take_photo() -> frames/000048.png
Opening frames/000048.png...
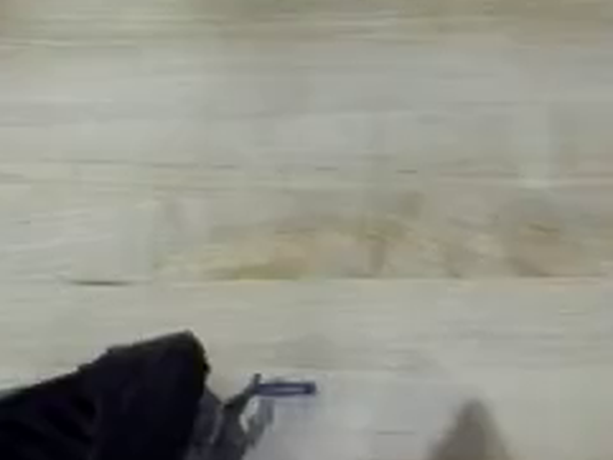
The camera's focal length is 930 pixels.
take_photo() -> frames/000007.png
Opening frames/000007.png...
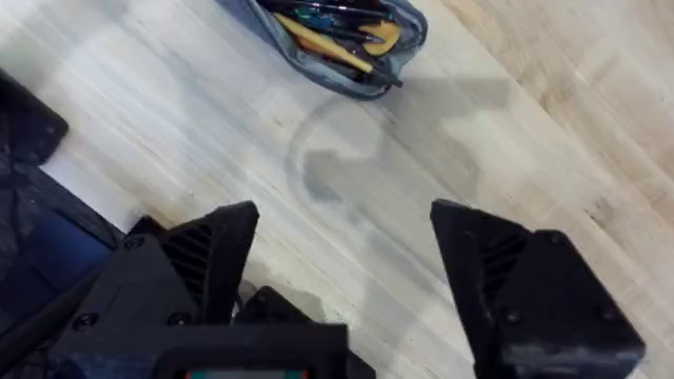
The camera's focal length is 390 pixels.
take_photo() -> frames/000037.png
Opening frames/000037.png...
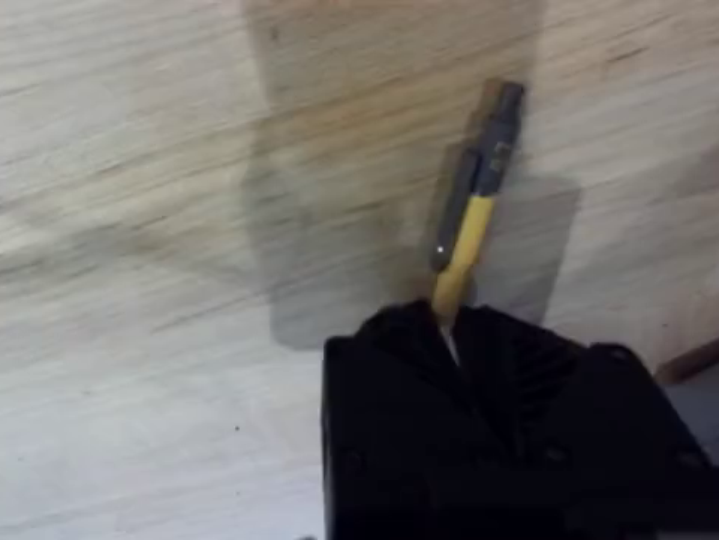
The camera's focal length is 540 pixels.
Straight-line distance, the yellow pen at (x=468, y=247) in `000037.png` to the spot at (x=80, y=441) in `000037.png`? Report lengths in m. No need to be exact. ~0.18 m
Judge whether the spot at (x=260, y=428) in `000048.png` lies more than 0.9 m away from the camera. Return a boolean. false
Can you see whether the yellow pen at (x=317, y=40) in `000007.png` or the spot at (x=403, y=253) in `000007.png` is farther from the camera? the spot at (x=403, y=253) in `000007.png`
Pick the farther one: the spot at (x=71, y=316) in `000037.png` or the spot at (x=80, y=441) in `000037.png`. the spot at (x=80, y=441) in `000037.png`
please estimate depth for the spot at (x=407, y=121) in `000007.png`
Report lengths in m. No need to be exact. ~0.44 m
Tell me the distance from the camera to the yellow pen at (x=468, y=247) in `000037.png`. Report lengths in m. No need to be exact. ~0.20 m
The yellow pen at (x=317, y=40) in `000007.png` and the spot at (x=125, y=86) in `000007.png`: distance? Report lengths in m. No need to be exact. ~0.23 m
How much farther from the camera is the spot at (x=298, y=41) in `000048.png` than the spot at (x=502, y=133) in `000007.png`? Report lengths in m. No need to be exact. 0.08 m
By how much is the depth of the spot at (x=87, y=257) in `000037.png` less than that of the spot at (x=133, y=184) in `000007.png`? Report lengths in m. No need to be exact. 0.29 m
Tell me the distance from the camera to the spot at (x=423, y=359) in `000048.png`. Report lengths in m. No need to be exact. ~0.45 m
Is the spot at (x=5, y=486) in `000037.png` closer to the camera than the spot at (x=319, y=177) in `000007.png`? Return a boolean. true
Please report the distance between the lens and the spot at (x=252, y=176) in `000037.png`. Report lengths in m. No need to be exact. ~0.17 m
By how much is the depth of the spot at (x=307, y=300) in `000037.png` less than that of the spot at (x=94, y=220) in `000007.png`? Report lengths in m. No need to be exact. 0.28 m
